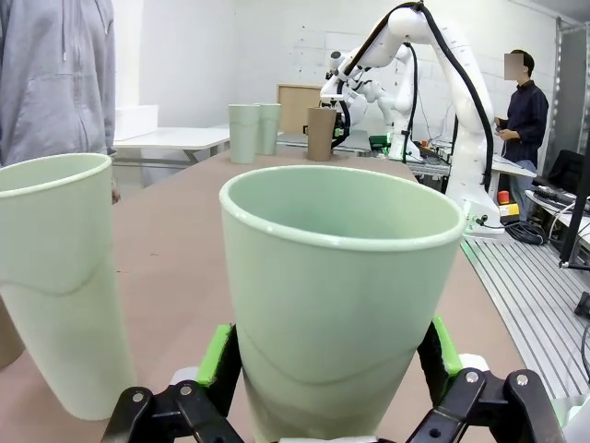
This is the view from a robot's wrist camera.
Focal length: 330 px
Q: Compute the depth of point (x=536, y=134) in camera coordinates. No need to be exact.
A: 1.92 m.
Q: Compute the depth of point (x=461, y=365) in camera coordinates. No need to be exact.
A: 0.10 m.
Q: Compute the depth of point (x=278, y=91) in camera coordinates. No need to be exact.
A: 2.30 m.
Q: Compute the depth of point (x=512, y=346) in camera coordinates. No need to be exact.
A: 0.27 m.
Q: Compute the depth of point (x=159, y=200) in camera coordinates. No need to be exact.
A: 0.59 m.
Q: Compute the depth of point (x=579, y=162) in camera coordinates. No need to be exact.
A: 2.02 m.
